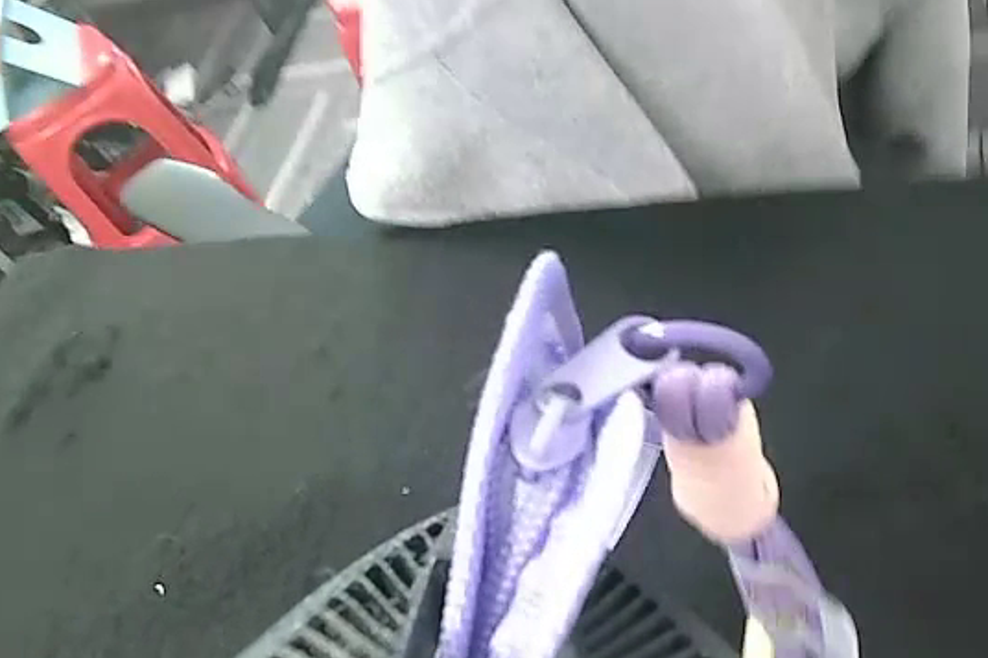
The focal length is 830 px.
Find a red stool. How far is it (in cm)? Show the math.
Location: (115, 94)
Endpoints: (74, 215), (174, 106)
Size in pixels = sqrt((174 - 74)^2 + (215 - 106)^2) = 148 px
Physical size: about 25.6 cm
Depth = focal length * physical size / size in pixels = 830 * 25.6 / 148 = 143.6 cm
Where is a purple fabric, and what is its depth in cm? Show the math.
Location: (537, 533)
Endpoints: (455, 547), (590, 584)
Size in pixels = sqrt((590 - 455)^2 + (584 - 547)^2) = 140 px
Physical size: about 1.9 cm
Depth = focal length * physical size / size in pixels = 830 * 1.9 / 140 = 11.3 cm
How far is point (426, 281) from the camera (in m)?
0.51
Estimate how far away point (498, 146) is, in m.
0.48
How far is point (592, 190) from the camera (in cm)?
48.5
